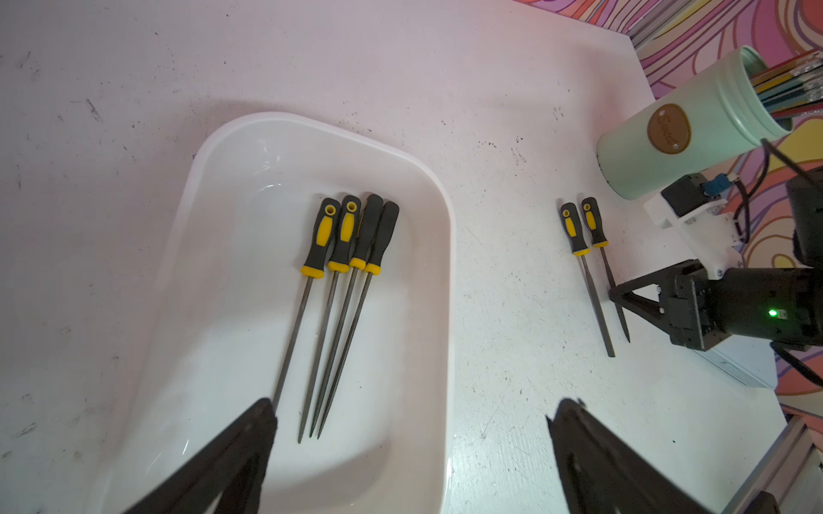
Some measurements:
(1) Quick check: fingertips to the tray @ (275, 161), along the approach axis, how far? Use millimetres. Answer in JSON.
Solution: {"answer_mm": 157}
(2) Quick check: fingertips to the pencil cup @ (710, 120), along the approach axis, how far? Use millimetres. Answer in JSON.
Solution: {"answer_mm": 283}
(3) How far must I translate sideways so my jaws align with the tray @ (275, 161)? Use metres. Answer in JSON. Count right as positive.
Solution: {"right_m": -0.102}
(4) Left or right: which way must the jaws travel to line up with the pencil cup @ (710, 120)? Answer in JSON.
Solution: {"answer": "right"}
